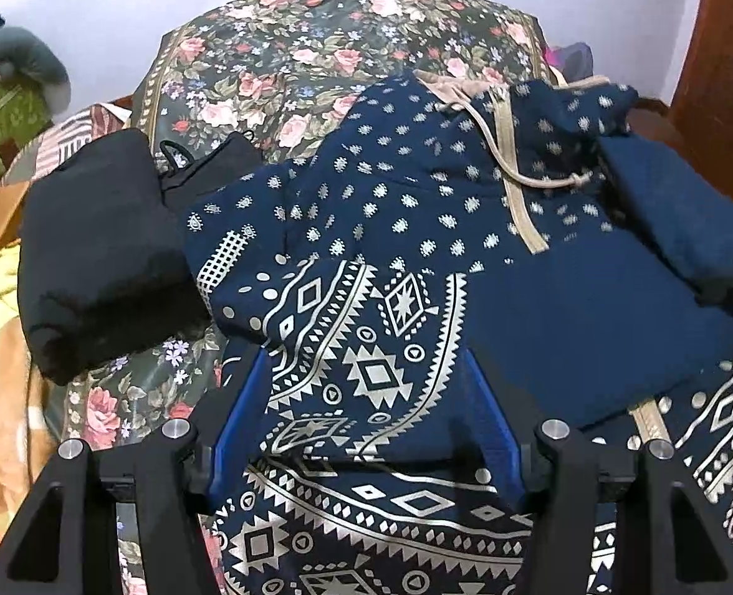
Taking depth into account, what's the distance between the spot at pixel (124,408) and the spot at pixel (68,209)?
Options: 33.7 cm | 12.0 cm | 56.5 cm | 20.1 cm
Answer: 20.1 cm
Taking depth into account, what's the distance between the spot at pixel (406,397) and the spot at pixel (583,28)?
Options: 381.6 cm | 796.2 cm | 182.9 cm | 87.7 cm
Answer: 182.9 cm
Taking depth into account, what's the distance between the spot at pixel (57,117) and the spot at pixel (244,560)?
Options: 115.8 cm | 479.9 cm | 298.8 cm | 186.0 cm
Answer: 186.0 cm
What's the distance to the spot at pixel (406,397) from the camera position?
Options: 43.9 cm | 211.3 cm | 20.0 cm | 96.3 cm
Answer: 20.0 cm
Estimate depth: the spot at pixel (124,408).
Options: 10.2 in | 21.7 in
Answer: 10.2 in
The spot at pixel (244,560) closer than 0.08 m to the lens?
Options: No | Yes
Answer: No
